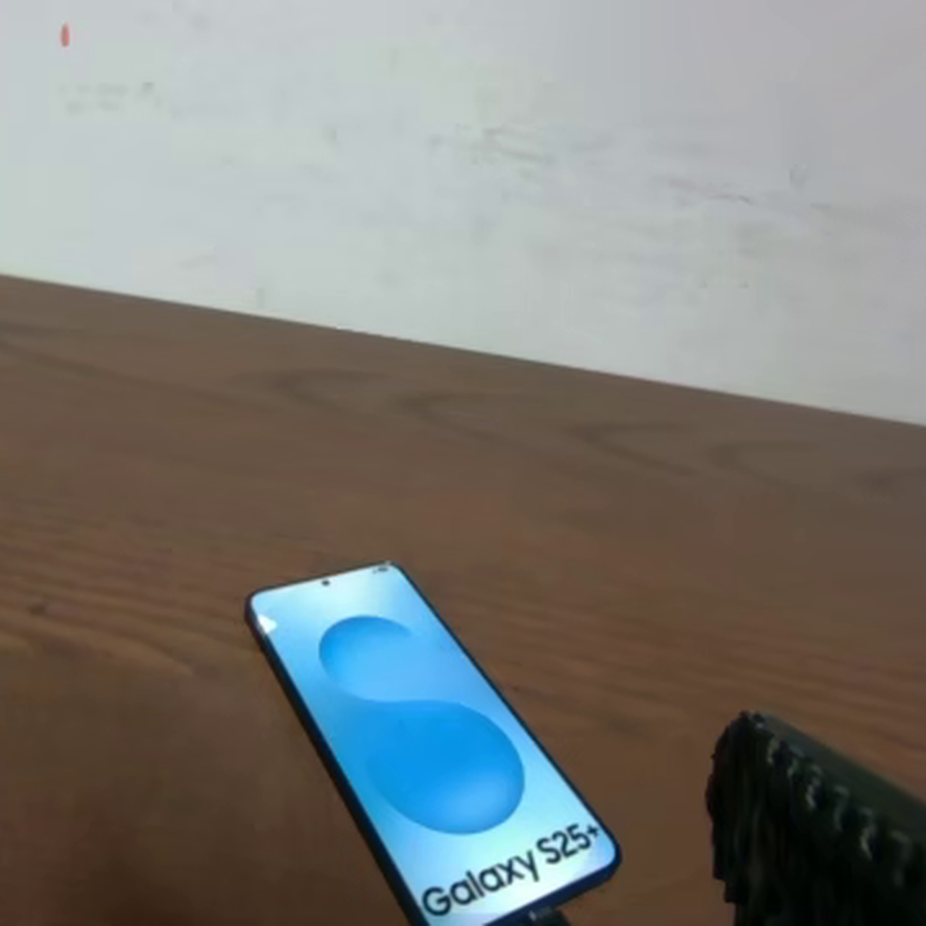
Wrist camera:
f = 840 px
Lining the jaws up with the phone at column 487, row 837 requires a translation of 47 mm to the right and 154 mm down.
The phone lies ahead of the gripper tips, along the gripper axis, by 117 mm.
